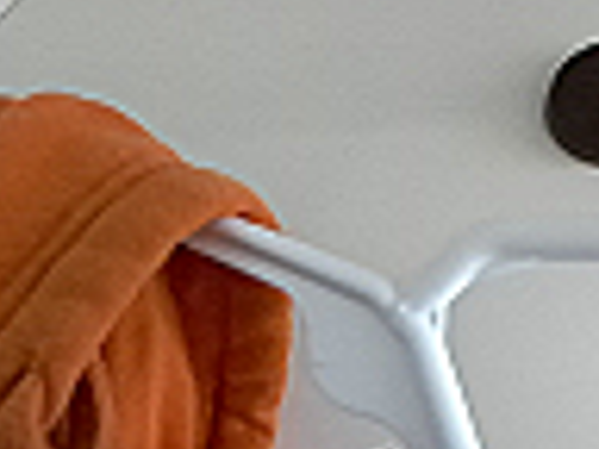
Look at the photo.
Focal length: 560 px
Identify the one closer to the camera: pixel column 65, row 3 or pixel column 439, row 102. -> Pixel column 439, row 102.
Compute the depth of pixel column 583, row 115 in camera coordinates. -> Approximately 207 mm.
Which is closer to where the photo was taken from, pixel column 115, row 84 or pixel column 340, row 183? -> Pixel column 340, row 183.
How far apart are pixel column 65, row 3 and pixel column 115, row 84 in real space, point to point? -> Approximately 55 mm.
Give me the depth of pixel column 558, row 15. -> Approximately 224 mm.
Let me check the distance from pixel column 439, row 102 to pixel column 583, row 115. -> Approximately 54 mm.
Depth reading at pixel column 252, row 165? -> Approximately 239 mm.
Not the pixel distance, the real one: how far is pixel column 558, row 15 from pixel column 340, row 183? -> Approximately 110 mm.
